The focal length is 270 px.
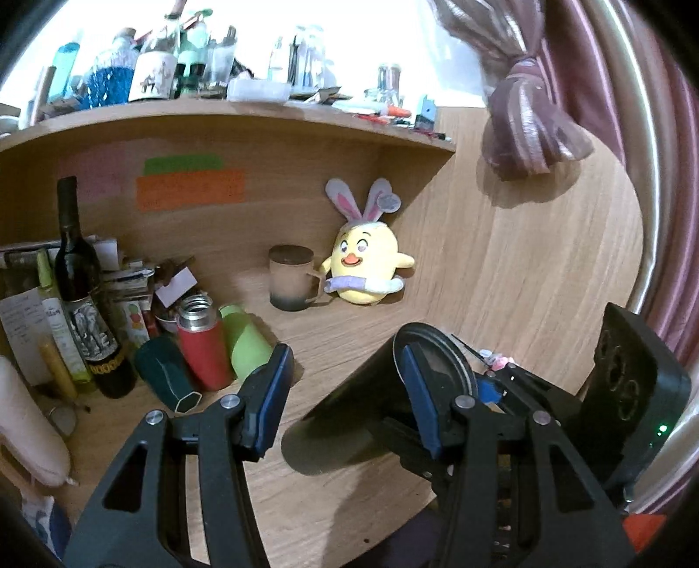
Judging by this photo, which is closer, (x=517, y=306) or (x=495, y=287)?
(x=517, y=306)

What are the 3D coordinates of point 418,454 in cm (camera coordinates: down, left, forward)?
(8.2, -3.3, 10.8)

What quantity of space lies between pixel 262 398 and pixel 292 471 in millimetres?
235

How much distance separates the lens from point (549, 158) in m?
0.254

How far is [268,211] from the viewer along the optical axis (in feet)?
1.680

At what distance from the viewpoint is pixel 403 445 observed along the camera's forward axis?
0.117 m

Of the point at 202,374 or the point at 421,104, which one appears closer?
the point at 202,374

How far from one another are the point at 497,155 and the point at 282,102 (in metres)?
0.304

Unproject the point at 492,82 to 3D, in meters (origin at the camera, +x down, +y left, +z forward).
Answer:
(-0.401, -0.283, 0.363)

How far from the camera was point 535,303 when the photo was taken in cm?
38.0

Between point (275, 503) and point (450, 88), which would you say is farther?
point (450, 88)

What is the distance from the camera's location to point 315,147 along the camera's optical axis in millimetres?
506

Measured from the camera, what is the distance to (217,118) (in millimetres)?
226

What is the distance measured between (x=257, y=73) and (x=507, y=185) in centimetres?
48.2

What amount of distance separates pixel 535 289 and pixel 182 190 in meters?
0.634

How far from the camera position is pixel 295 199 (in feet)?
1.754

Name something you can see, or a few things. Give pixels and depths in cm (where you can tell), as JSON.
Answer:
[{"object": "shelf", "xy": [261, 117], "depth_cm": 24.6}, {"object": "frosted mug", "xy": [290, 277], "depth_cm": 50.4}, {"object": "wine bottle", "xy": [81, 288]}, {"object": "yellow chick plush", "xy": [367, 261], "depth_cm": 54.0}]

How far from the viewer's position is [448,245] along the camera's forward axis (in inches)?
19.99
